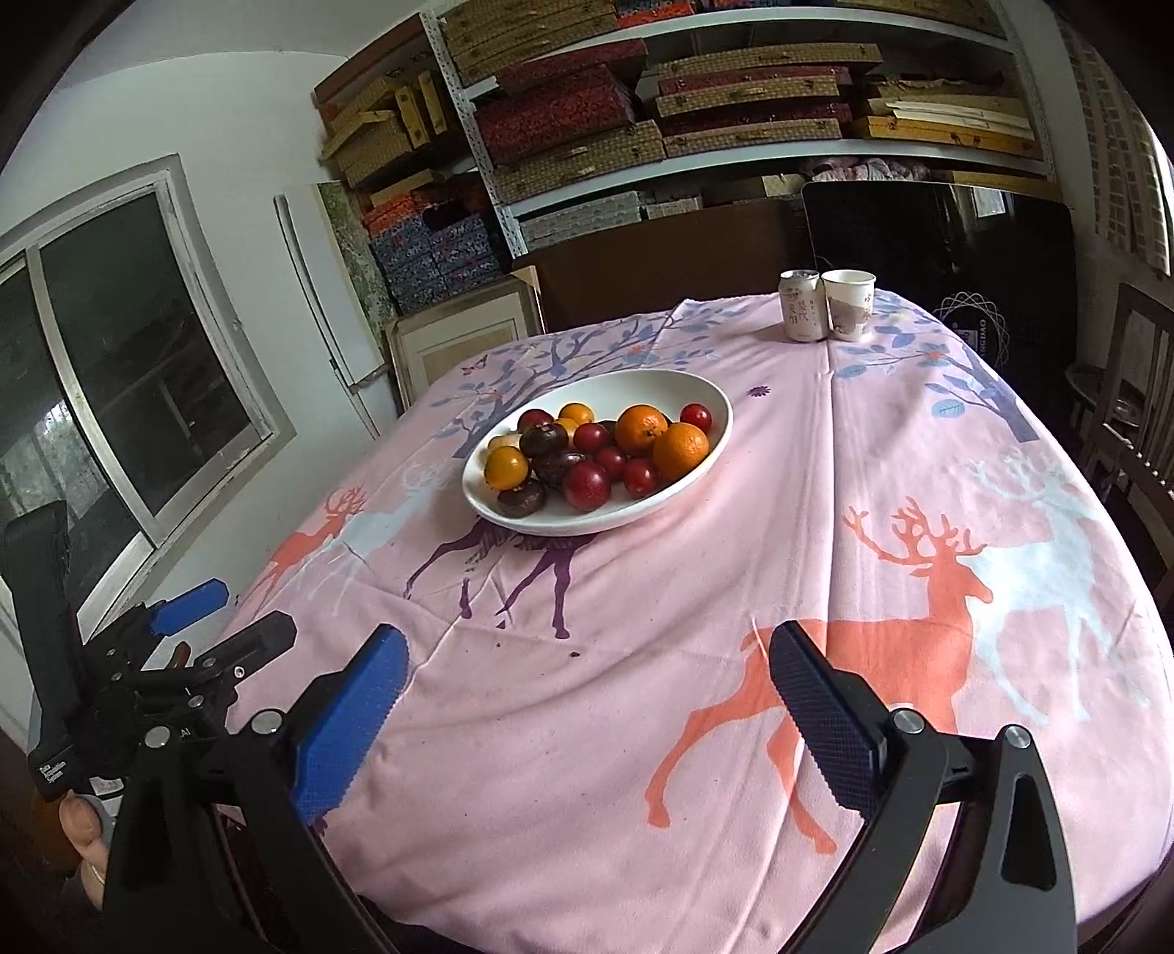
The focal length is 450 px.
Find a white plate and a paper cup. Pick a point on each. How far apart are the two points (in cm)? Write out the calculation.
White plate: at (609, 395), depth ≈ 50.3 cm
Paper cup: at (850, 289), depth ≈ 44.4 cm
Difference in the image plane ≈ 32.8 cm
Depth difference = 50.3 - 44.4 = 5.9 cm
Straight-line distance = sqrt(difference in the image plane^2 + depth difference^2) = sqrt(32.8^2 + 5.9^2) = 33.3 cm
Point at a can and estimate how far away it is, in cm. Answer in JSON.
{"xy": [800, 289], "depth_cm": 48.6}
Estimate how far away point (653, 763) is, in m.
0.194
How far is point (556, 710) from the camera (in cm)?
23.7
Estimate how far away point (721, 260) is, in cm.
115.0
